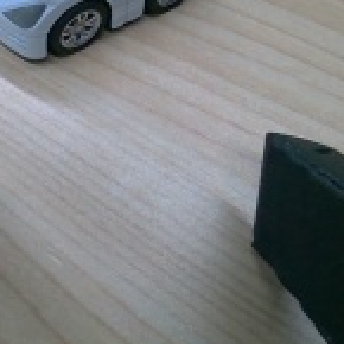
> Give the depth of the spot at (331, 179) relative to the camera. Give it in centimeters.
About 7.9 cm
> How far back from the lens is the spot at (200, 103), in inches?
About 5.0 in
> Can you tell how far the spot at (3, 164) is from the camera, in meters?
About 0.110 m
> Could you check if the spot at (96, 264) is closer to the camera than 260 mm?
Yep
